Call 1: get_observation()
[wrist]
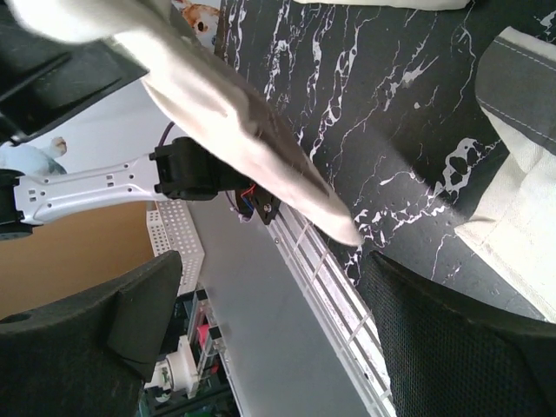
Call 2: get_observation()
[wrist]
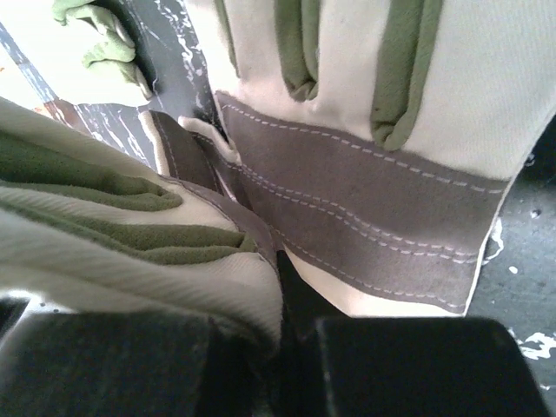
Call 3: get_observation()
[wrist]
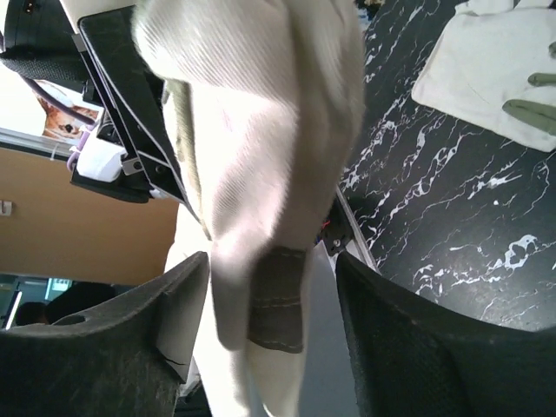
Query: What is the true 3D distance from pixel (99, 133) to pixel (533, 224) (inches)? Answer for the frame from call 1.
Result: Roughly 30.9 in.
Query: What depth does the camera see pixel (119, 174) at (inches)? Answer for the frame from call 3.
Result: Roughly 20.3 in.
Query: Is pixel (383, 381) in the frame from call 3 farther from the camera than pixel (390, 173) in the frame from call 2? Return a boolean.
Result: False
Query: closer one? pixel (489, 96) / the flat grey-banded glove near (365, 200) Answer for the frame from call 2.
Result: Pixel (489, 96).
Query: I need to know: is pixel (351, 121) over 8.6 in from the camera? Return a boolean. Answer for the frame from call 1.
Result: True
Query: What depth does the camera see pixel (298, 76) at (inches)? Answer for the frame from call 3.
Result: Roughly 2.6 in.
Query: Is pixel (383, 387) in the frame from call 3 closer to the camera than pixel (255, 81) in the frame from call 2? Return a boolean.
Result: True
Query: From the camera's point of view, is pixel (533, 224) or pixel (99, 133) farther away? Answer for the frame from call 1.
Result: Pixel (99, 133).
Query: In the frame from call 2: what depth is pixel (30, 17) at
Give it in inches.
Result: Roughly 10.5 in.
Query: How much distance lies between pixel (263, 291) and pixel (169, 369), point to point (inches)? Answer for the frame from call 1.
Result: Roughly 24.7 in.
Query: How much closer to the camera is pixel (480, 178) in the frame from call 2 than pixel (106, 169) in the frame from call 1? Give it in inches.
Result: 14.6 in.
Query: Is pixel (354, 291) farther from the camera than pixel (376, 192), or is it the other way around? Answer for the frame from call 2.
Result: Pixel (354, 291).
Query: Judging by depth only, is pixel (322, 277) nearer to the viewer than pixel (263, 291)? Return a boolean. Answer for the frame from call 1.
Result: True
